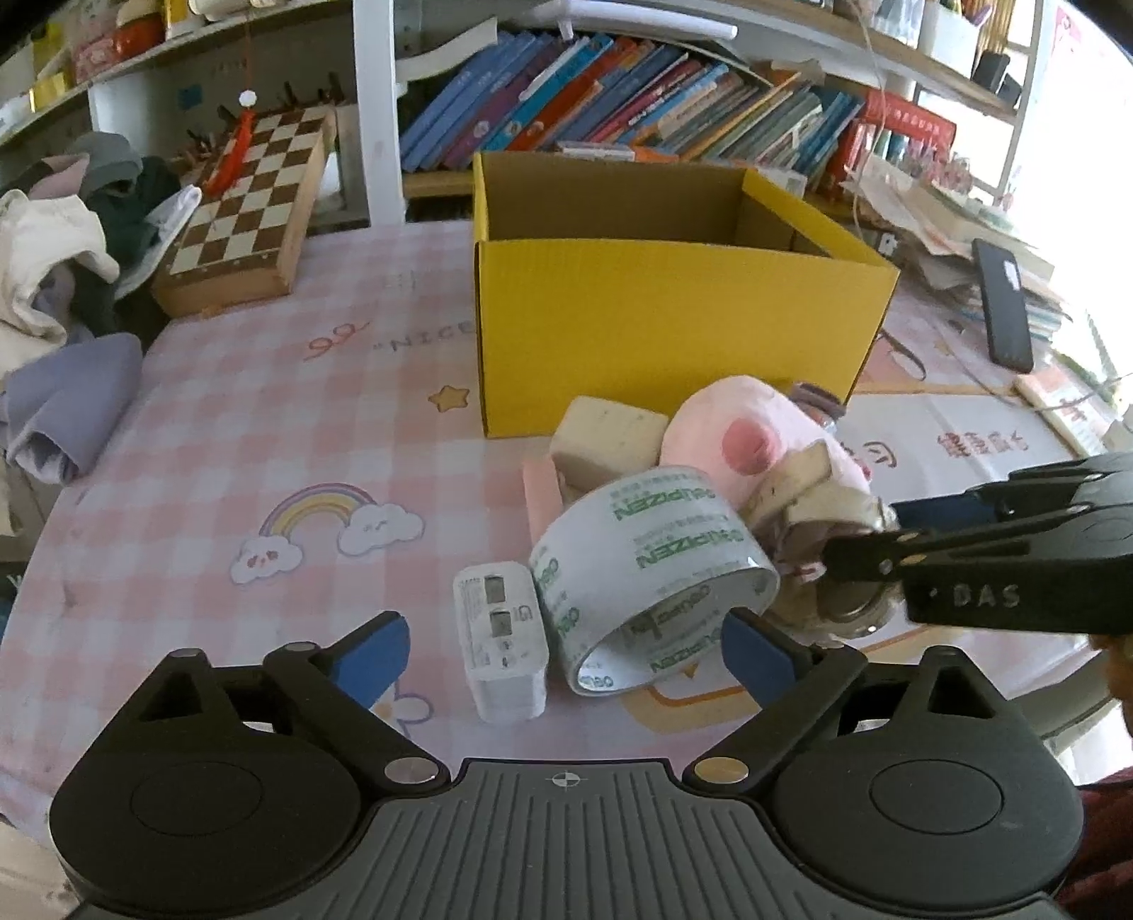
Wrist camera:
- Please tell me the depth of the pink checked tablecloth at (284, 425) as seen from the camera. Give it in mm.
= 297
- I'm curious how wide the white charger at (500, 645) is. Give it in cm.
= 2.8
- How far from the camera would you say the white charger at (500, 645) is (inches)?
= 6.3
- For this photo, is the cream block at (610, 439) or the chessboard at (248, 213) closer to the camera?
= cream block
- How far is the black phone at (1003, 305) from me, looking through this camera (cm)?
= 43.7
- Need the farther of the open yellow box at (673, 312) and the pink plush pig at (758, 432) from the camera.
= open yellow box
